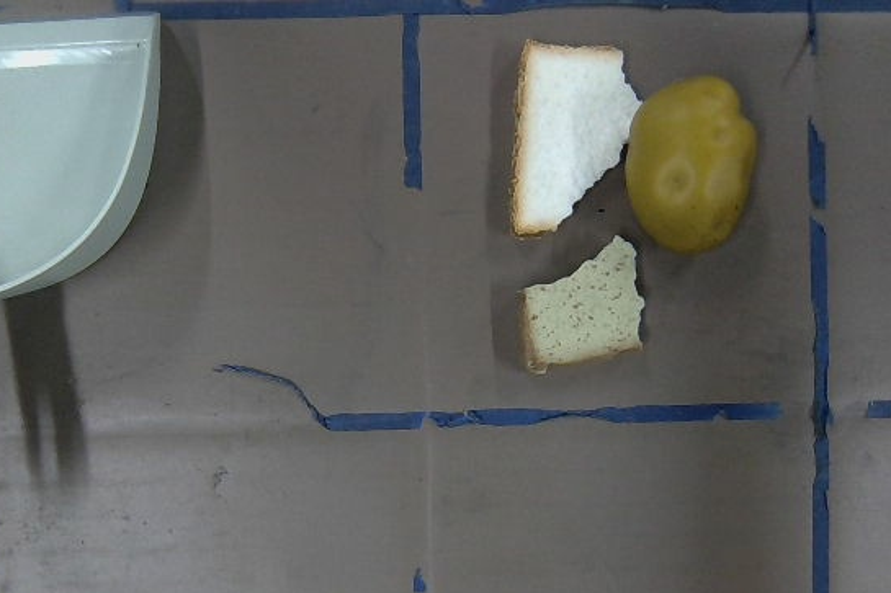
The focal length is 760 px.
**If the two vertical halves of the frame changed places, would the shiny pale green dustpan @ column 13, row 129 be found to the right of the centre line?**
Yes

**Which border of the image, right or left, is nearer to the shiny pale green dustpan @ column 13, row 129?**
Left

